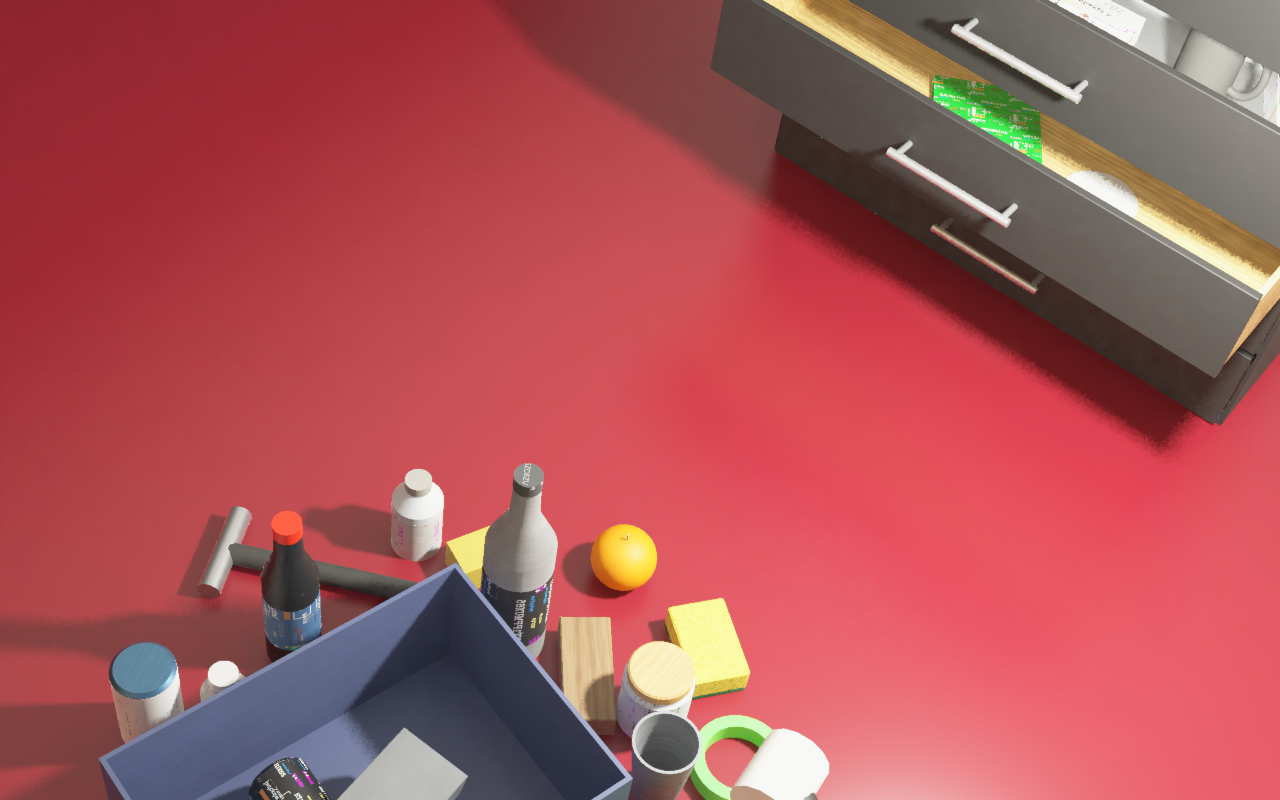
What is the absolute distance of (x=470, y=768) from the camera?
1.849 meters

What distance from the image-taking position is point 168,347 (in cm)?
217.2

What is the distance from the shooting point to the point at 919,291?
239.2cm

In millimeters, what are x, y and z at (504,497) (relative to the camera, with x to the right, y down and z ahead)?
(-161, 116, 2085)

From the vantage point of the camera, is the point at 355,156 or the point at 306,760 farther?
the point at 355,156

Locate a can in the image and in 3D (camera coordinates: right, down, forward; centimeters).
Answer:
(144,688), at (-49.0, 28.5, 173.1)

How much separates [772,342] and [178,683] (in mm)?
906

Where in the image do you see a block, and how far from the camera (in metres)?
(588,669), 1.908 metres

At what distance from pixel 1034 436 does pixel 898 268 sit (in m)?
0.321

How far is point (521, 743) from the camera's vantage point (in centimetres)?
187.2

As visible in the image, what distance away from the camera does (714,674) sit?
6.297ft

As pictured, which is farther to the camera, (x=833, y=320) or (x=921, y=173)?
(x=833, y=320)

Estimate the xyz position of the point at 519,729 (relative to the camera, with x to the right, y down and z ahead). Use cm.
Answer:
(-12.8, 35.0, 185.8)

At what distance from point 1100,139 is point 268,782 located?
1.139m

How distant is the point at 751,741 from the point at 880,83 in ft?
2.515

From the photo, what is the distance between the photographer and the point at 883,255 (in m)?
2.430

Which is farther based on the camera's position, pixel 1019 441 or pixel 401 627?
pixel 1019 441

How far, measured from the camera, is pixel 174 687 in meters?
1.756

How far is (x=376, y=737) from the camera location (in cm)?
185.9
